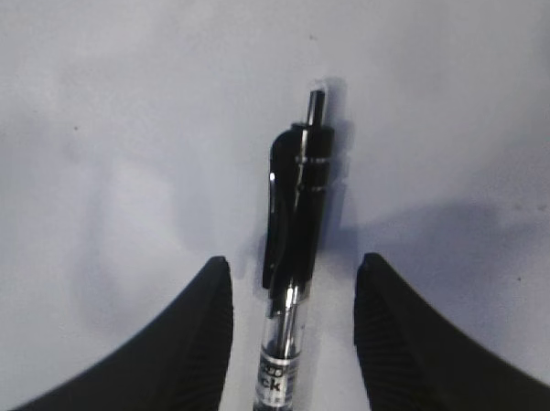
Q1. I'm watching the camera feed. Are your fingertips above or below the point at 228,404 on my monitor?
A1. above

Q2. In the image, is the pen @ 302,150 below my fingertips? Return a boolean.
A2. false

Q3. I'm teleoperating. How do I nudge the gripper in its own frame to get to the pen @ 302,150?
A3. 0.3 centimeters to the right, 3.1 centimeters up and 0.7 centimeters forward

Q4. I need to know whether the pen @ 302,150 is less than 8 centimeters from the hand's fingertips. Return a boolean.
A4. true

